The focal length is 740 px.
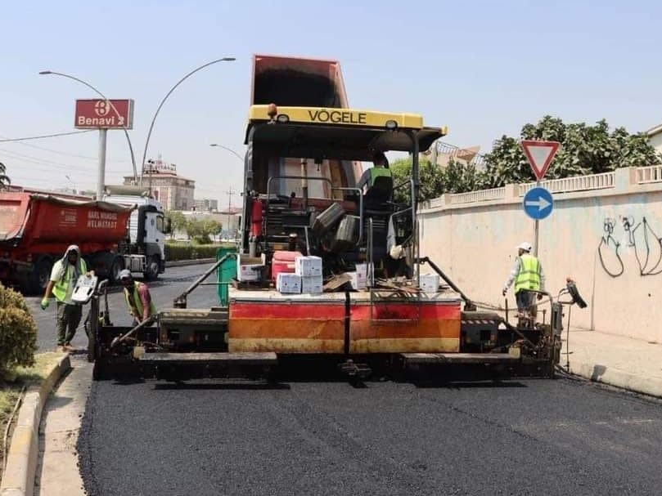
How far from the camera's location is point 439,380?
25.9 feet

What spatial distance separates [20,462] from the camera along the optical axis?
176 inches

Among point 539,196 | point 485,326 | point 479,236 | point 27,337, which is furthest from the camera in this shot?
point 479,236

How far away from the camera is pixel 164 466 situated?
4810mm

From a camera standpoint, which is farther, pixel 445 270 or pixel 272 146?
pixel 445 270

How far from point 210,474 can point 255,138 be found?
14.3ft

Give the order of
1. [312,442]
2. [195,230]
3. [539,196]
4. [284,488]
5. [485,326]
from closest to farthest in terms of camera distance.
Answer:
[284,488] < [312,442] < [485,326] < [539,196] < [195,230]

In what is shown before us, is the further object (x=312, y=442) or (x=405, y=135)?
(x=405, y=135)

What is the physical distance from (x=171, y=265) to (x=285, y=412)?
32221 millimetres

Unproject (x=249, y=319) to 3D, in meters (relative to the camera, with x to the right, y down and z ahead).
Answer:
(-0.78, 0.68, 7.13)

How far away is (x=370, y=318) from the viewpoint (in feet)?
23.7

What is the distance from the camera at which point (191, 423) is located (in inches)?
231

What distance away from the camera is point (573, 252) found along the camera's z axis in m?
13.0

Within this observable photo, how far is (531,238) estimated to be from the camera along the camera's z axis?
48.4 ft

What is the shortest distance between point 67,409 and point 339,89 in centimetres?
673

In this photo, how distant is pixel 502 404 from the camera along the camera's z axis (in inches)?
269

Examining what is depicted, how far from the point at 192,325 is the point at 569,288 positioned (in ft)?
14.6

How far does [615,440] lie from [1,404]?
190 inches

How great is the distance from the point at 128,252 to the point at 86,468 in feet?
65.5

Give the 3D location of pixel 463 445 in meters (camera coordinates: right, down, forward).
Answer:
(0.96, 1.44, 5.40)

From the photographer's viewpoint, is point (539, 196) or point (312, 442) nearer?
point (312, 442)

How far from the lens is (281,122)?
7.57 meters

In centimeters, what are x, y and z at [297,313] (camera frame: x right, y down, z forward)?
(-32, 63, 715)
